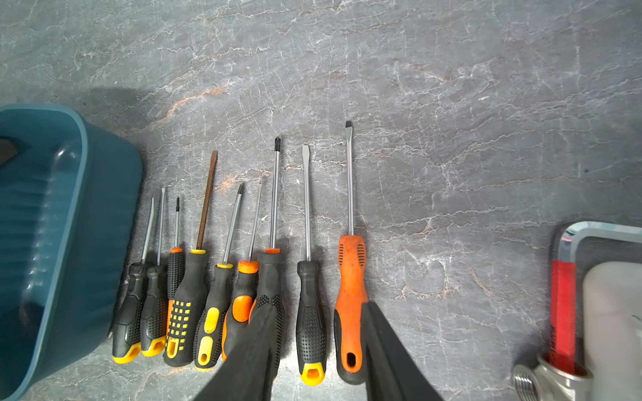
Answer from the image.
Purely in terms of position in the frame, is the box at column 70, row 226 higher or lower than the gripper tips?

higher

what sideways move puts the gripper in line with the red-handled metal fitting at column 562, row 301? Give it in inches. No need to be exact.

right 7 inches

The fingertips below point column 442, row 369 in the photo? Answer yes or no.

no

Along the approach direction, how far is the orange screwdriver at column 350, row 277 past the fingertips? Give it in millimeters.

70 millimeters

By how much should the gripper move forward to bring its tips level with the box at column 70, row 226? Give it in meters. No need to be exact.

0.09 meters

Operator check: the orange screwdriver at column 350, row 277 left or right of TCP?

right

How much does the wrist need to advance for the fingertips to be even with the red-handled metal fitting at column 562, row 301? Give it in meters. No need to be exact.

0.05 meters

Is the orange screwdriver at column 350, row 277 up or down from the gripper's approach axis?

down

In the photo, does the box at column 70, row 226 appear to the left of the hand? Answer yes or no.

yes

